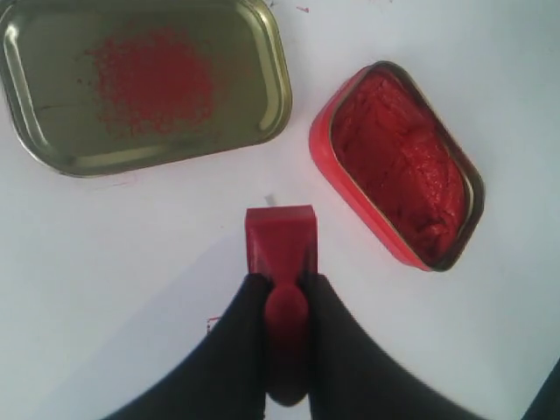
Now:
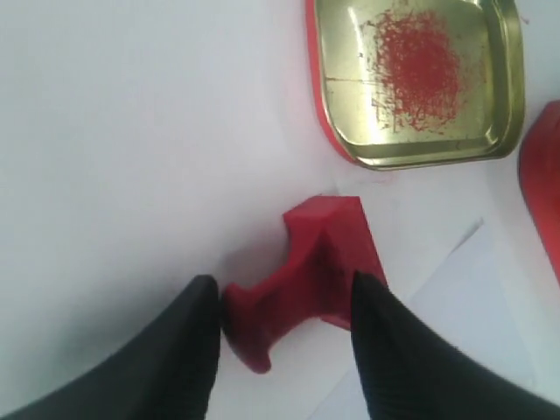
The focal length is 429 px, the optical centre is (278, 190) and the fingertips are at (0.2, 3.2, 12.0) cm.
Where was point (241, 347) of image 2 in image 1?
out of view
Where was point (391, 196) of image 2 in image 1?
[137, 194]
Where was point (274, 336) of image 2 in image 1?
out of view
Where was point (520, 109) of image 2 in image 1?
[288, 95]
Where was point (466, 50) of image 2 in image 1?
[219, 51]
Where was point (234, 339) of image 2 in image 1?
out of view
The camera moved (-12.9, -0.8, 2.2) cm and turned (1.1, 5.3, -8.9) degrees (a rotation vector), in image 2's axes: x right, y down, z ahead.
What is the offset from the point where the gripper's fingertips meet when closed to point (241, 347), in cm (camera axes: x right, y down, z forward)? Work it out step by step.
In image 1: out of view, so can't triangulate
Estimated depth ≈ 12.2 cm
Right of the camera = (x − centre x) × depth ÷ focal length = (241 − 278) × 12.2 ÷ 429 = -1.1 cm
Down from the camera = (y − centre y) × depth ÷ focal length = (347 − 190) × 12.2 ÷ 429 = 4.5 cm
Offset = (right, down, depth) − fingertips = (-1.1, 4.5, 12.2) − (0.2, 3.2, 12.0) = (-1.3, 1.3, 0.2) cm
Is that point where the fingertips would close? maybe
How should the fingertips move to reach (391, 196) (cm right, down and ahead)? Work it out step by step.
In image 1: (137, 194)
Lens distortion: small
Corrected for the turn = (137, 194) rotated by (-1.1, -5.3, 8.9) degrees = (92, 177)
Shift in x = 92 − 391 = -299 px
Pixels from centre = 92 − 278 = -186 px
Depth = (focal length × move right − pixels from centre × move ahead) ÷ shift = (429 × (-12.9) − (-186) × 2.2) ÷ (-299) = (-5534.1 − (-409.2)) ÷ (-299) = -5124.9 ÷ (-299) = 17.1 cm
Right of the camera = (x − centre x) × depth ÷ focal length = (391 − 278) × 17.1 ÷ 429 = 4.5 cm
Down from the camera = (y − centre y) × depth ÷ focal length = (196 − 190) × 17.1 ÷ 429 = 0.2 cm
Offset = (right, down, depth) − fingertips = (4.5, 0.2, 17.1) − (0.2, 3.2, 12.0) = (4.3, -3.0, 5.1) cm
Is that point where the fingertips would close? no
